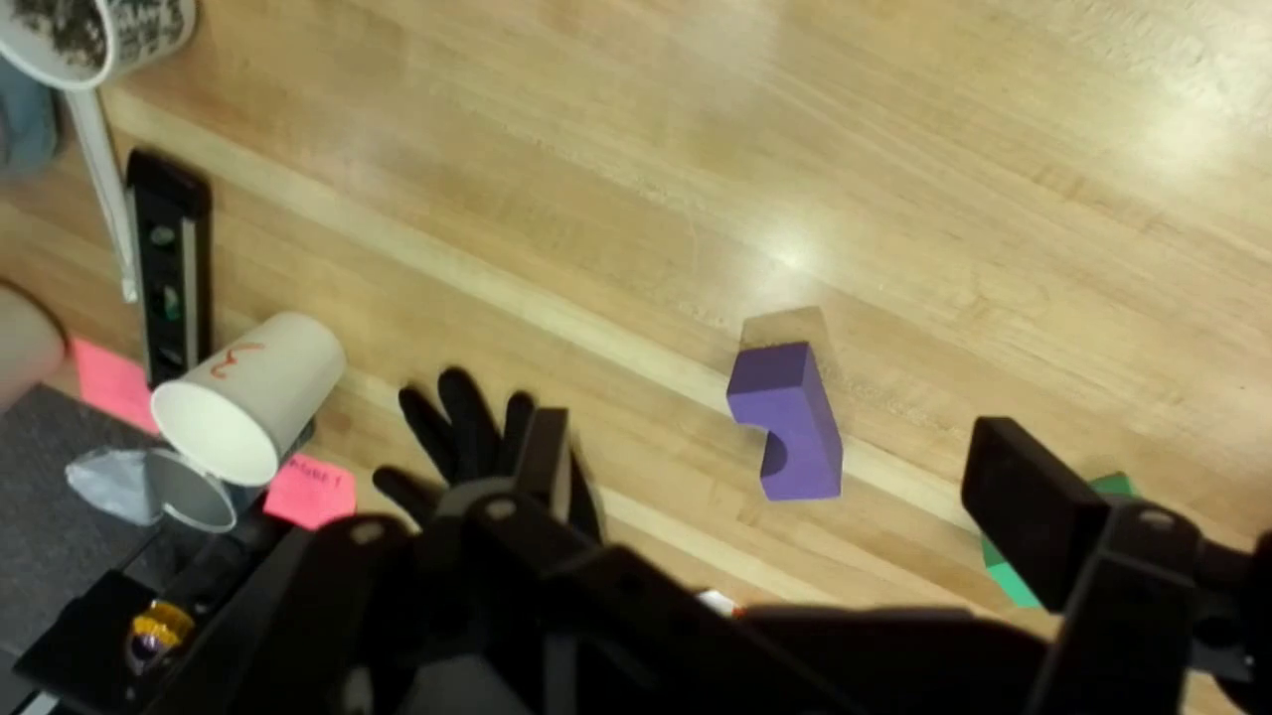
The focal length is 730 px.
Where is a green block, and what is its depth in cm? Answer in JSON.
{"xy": [1124, 485], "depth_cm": 36.2}
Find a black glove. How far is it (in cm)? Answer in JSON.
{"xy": [474, 453], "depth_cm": 47.2}
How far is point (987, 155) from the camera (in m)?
0.290
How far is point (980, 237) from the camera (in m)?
0.311
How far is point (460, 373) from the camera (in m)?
0.456
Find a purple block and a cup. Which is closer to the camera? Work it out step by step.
Purple block: at (779, 403), depth ≈ 34.8 cm
Cup: at (232, 413), depth ≈ 40.9 cm
Depths: 34.8 < 40.9
Closer to the camera: purple block
